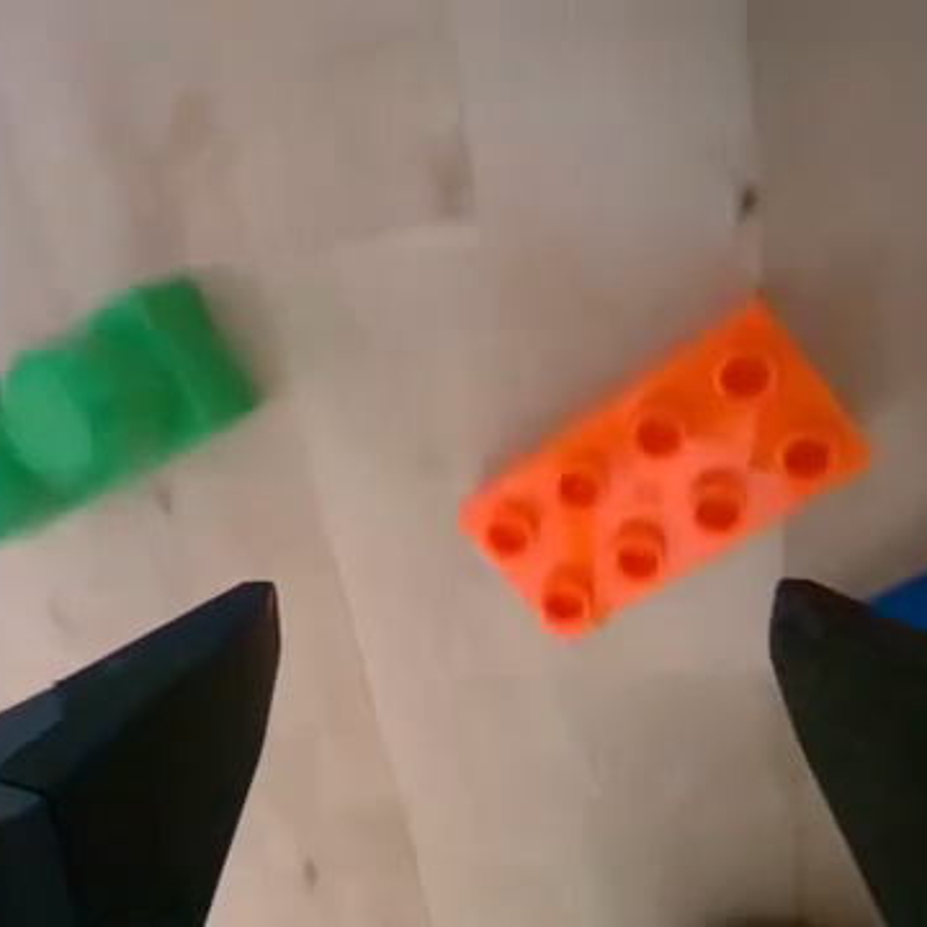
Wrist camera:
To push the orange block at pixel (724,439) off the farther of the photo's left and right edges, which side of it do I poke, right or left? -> right
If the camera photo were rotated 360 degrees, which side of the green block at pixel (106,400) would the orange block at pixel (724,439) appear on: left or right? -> right
